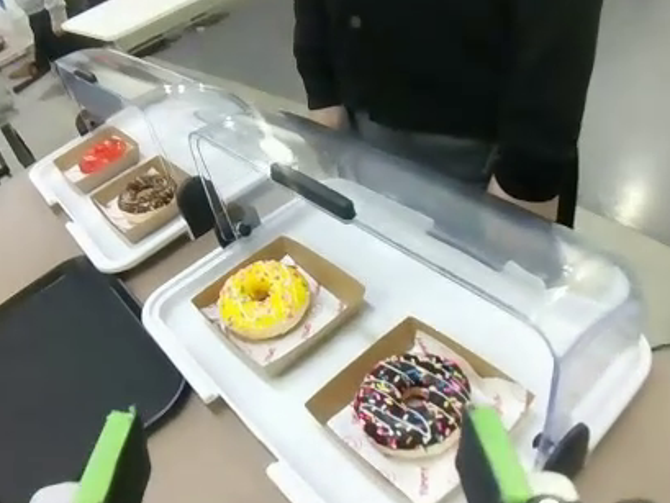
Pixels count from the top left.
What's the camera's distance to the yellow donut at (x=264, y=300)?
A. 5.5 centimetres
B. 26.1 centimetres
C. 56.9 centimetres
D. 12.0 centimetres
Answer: C
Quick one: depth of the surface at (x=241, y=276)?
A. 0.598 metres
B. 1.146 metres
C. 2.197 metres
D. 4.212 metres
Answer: A
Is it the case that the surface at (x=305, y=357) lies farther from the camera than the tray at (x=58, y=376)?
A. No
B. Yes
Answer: A
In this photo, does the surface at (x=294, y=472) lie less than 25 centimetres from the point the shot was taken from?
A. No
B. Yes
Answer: A
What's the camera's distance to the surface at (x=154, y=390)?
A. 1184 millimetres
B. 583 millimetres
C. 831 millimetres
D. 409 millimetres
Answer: B
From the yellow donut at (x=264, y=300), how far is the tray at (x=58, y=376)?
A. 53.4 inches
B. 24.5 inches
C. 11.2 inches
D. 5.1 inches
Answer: C
